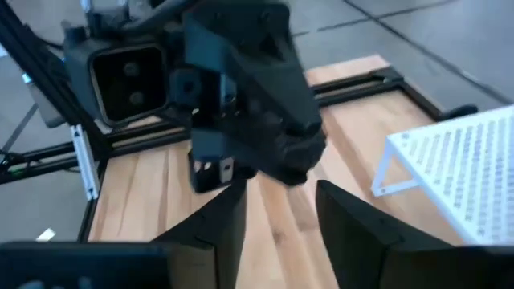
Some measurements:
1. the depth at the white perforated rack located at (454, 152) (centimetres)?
33.0 centimetres
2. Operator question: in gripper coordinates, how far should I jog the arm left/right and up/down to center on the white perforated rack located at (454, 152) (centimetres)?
Right: 24.0 centimetres, then down: 6.9 centimetres
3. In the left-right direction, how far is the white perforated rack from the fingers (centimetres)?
Right: 24.0 centimetres
